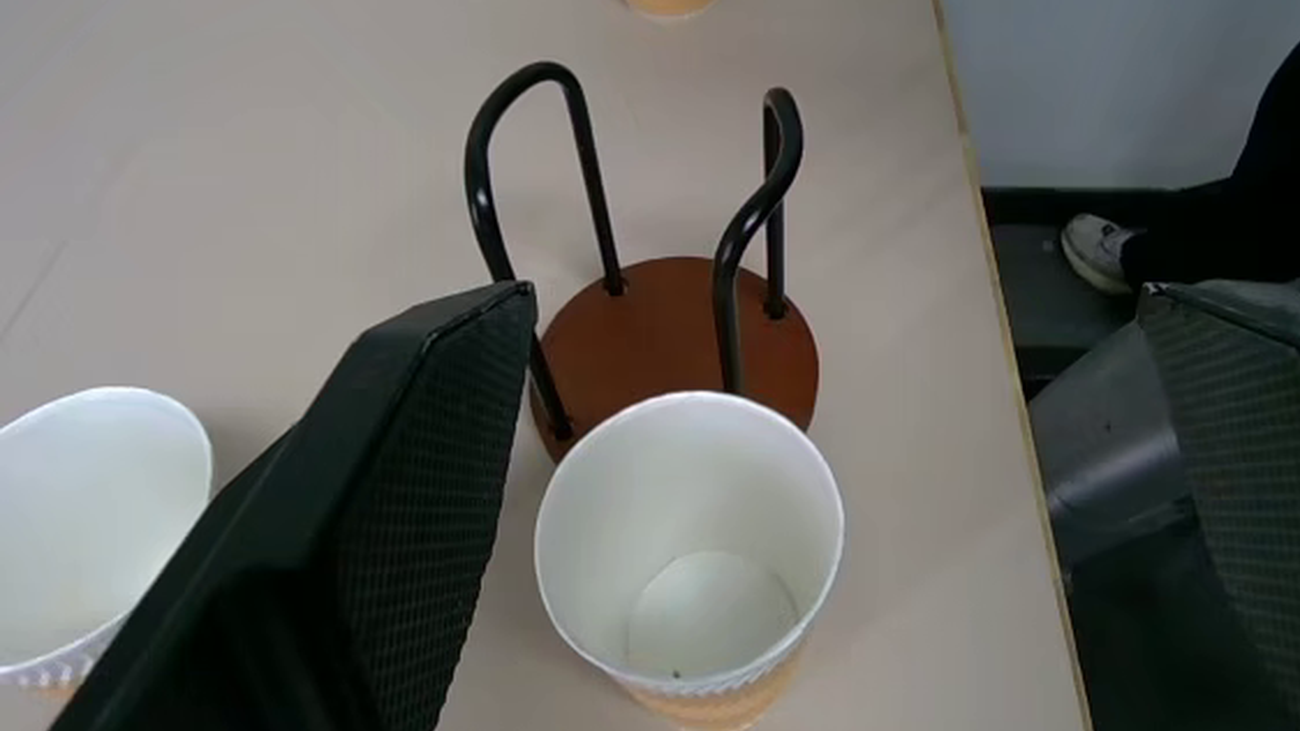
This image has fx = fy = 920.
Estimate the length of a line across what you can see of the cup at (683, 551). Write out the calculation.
Physical size ≈ 7.1 cm
Edges: (622, 688), (749, 403)
Size in pixels = √((749 - 622)² + (688 - 403)²) = 312 px
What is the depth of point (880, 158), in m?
0.405
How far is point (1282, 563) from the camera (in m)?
0.078
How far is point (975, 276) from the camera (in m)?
0.363
